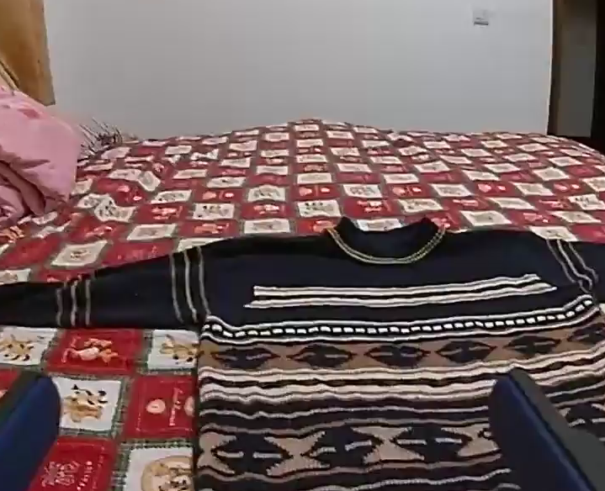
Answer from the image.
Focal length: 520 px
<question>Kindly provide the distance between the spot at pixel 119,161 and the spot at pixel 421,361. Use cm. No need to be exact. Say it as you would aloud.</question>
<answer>one hundred four centimetres</answer>
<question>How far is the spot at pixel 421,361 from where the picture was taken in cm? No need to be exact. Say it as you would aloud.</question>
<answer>fifty centimetres</answer>
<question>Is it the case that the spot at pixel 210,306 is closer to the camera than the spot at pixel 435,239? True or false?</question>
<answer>true</answer>
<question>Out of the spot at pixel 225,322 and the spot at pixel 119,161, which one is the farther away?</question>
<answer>the spot at pixel 119,161</answer>
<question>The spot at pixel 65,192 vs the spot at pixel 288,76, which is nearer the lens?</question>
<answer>the spot at pixel 65,192</answer>
